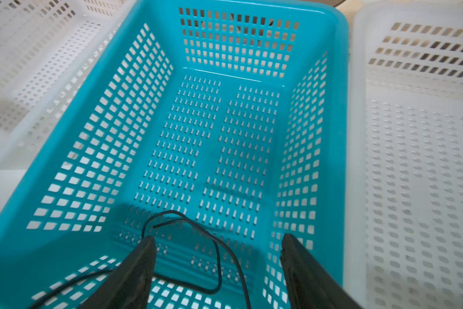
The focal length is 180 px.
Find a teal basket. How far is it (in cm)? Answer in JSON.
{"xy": [202, 125], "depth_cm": 28.5}
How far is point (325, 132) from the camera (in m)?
0.17
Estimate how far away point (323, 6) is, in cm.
21.7
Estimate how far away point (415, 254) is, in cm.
20.4
